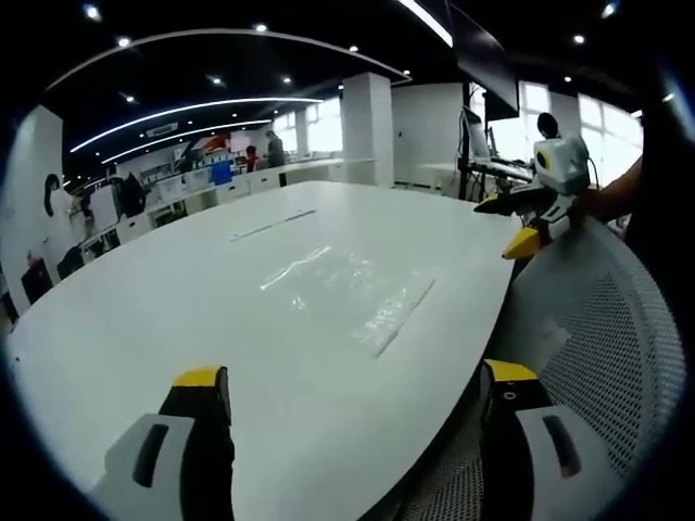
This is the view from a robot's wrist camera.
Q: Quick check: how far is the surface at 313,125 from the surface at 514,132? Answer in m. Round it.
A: about 4.97 m
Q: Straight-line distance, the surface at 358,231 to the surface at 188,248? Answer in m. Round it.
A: about 0.48 m
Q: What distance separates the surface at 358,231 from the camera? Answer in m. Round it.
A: about 0.54 m
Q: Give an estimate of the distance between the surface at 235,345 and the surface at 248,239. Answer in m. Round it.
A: about 0.37 m
